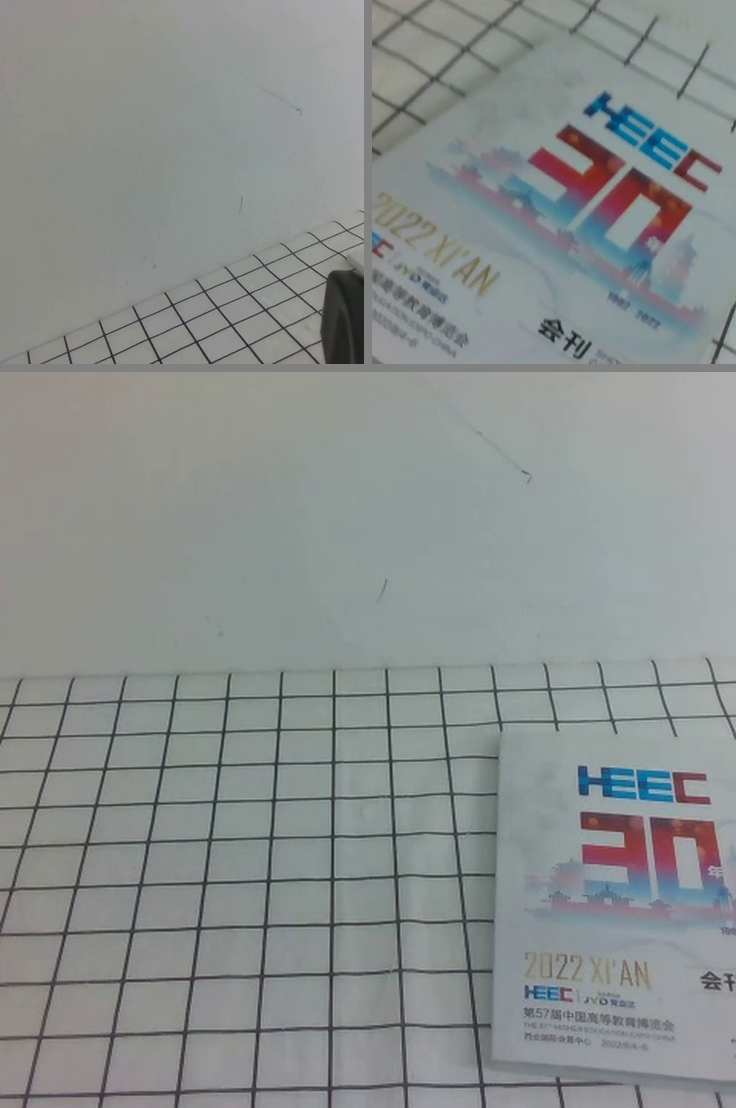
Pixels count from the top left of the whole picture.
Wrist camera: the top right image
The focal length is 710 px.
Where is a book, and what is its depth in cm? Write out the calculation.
Pixel: (554, 263)
Opposite edges: (383, 155), (703, 357)
Size in pixels = √((703 − 383)² + (357 − 155)²) = 378 px
Actual size ≈ 21.4 cm
Depth = focal length × actual size ÷ size in pixels = 710 × 21.4 ÷ 378 = 40.2 cm
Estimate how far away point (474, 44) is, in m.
0.52
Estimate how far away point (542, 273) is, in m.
0.39
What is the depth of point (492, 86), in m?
0.48
